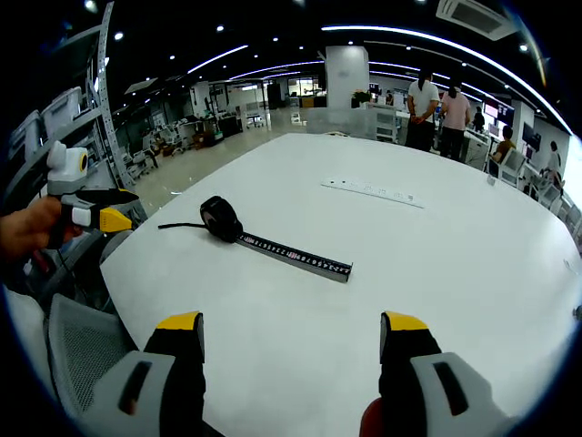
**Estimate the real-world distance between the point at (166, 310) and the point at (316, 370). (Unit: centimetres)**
26.0 centimetres or so.

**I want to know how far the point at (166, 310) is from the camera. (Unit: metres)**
Its depth is about 0.256 metres.

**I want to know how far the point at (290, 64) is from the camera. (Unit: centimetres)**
It's 466.6 centimetres away.

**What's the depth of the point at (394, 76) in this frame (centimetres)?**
I'd say 418.6 centimetres.

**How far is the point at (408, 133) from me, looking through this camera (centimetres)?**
That's 218.2 centimetres.

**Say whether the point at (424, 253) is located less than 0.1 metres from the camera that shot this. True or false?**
False.

